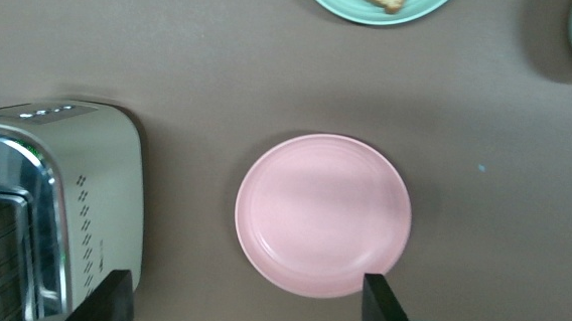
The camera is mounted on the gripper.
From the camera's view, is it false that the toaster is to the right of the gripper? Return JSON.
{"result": "yes"}
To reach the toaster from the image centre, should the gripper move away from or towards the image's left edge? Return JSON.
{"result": "towards"}
